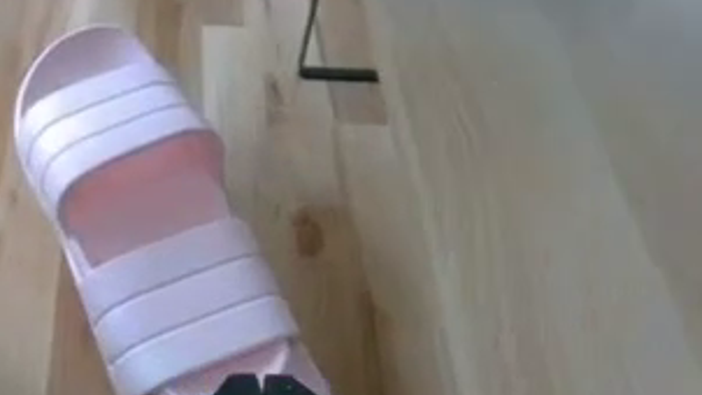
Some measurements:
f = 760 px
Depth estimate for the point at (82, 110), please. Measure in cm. 39.4 cm.
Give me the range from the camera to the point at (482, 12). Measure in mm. 408 mm.
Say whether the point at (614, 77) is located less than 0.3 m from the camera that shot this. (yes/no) No.
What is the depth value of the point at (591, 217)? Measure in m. 0.329 m.
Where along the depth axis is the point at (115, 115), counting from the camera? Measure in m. 0.391 m.
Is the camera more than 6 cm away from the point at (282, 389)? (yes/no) Yes.
